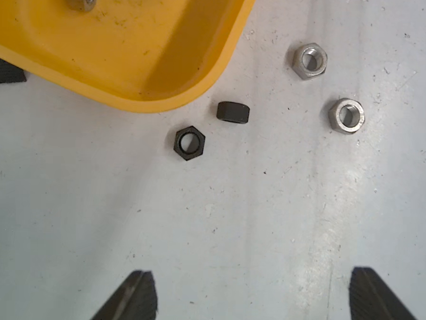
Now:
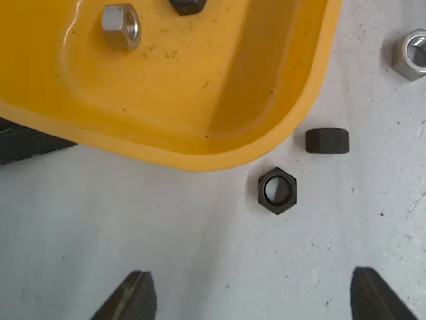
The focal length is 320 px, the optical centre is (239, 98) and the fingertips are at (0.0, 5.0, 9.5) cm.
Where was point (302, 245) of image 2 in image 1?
[202, 187]
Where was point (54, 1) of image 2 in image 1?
out of view
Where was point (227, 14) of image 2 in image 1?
out of view
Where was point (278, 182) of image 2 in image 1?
[192, 137]
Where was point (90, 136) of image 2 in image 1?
[46, 71]
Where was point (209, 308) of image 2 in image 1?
[122, 225]
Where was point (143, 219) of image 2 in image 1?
[77, 151]
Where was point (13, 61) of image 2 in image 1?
out of view
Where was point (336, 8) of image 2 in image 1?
[249, 6]
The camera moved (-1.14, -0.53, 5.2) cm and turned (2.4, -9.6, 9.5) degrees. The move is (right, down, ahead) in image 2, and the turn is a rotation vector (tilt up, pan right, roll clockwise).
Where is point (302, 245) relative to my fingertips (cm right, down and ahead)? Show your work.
Same point in image 1: (202, 187)
Lens distortion: small
Corrected for the turn = (202, 187) rotated by (-2.4, 9.6, -9.5) degrees = (272, 202)
Disparity in y = 202 - 245 = -43 px
Pixels from centre = 202 - 98 = 104 px
Depth = (focal length * move down - pixels from centre * move ahead) / disparity = (320 * (-0.53) - 104 * 5.2) / (-43) = (-169.6 - 540.8) / (-43) = -710.4 / (-43) = 16.5 cm
Right of the camera ≈ 3.2 cm
Down from the camera ≈ 7.1 cm
From the fingertips = (right, down, depth) - fingertips = (3.2, 7.1, 16.5) - (0.0, 5.0, 9.5) = (3.2, 2.1, 7.0) cm
Between the fingers? no
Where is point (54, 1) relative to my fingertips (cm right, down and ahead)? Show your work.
Same point in image 1: out of view, so can't triangulate
Depth ≈ 17.7 cm
Right of the camera ≈ -10.3 cm
Down from the camera ≈ -5.1 cm
From the fingertips = (right, down, depth) - fingertips = (-10.3, -5.1, 17.7) - (0.0, 5.0, 9.5) = (-10.3, -10.1, 8.2) cm
Between the fingers? no
